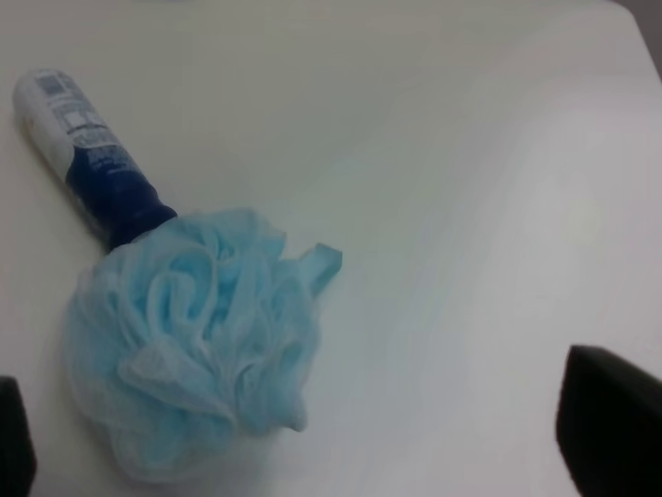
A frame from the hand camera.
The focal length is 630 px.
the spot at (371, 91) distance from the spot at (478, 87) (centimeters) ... 9.3
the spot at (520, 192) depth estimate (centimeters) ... 48.8
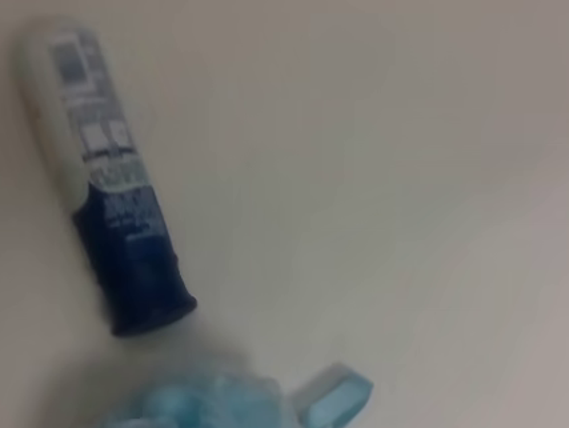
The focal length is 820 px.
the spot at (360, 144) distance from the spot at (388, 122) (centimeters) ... 2.4
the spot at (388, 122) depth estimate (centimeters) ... 52.1
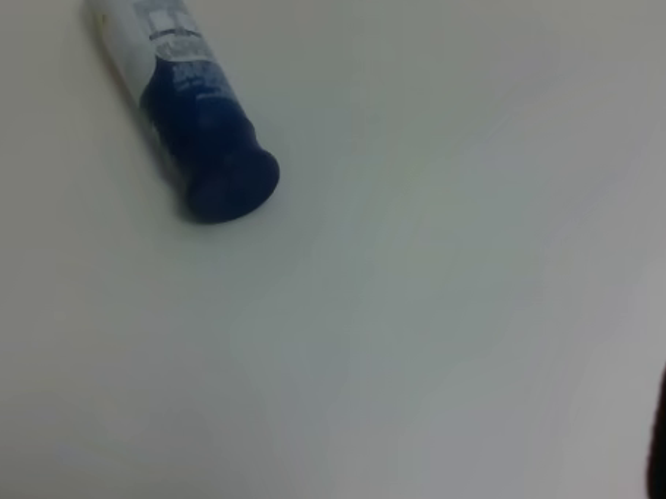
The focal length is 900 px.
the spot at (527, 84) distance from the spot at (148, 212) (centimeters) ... 22.1
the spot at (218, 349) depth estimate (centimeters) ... 41.8
